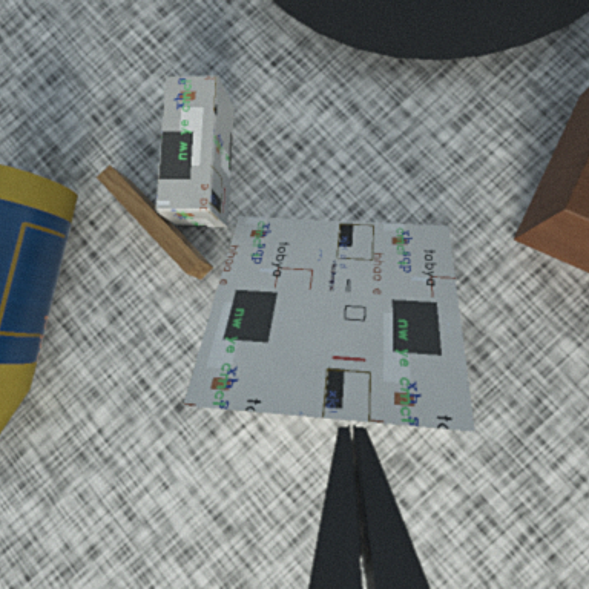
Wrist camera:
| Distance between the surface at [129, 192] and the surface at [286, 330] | 0.105 m |
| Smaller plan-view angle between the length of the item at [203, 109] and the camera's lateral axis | 88° |
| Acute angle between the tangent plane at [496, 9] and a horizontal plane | 11° |
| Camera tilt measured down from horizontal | 81° |
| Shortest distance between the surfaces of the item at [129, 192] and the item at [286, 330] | 0.011 m |
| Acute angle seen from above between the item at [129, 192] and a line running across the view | 46° |
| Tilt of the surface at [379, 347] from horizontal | 30° |
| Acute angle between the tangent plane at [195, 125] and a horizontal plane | 0° |
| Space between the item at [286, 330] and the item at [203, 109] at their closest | 0.005 m |
